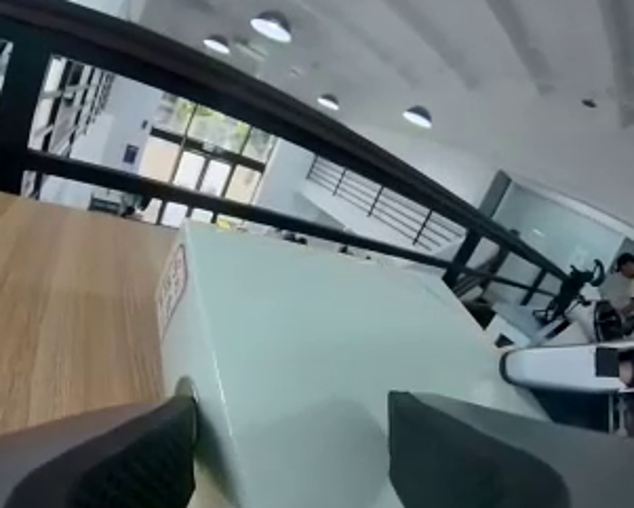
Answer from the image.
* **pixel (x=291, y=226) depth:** 74.7cm
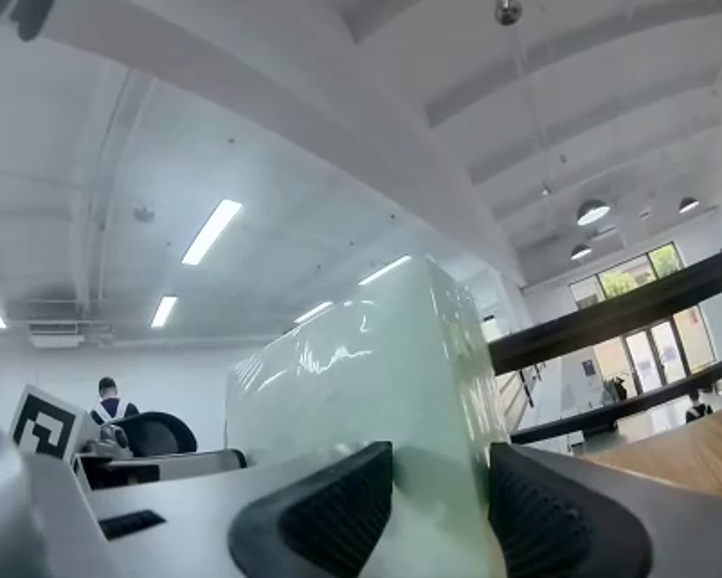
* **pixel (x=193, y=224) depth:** 383.9cm
